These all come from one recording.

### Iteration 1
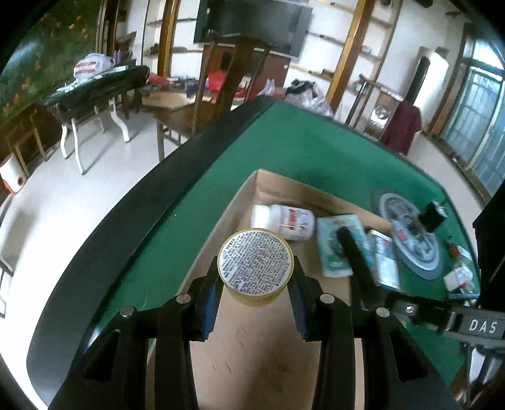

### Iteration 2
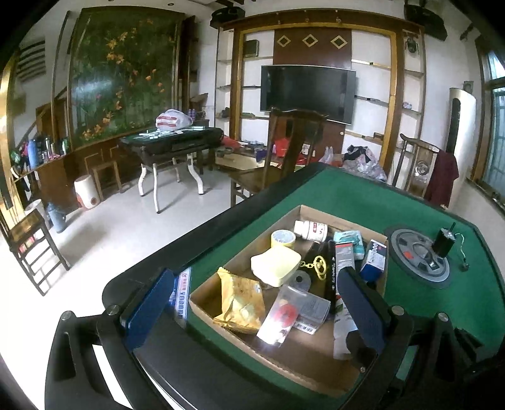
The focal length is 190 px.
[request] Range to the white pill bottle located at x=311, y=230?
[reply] 31.4 cm
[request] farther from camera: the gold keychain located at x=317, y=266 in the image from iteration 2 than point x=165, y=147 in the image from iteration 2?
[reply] no
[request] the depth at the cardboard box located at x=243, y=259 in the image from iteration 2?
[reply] 25.9 cm
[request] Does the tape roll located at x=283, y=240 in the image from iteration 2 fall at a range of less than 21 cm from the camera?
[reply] no
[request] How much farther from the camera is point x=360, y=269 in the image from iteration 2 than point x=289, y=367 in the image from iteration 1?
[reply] 13.7 cm
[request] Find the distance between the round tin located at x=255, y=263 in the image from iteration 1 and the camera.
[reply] 9.8 cm
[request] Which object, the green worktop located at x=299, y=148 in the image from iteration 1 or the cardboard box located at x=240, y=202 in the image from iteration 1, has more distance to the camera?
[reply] the green worktop
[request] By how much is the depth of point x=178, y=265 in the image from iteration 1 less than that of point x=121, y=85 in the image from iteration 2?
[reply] 148.6 cm
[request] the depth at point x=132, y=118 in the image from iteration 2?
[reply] 200.9 cm
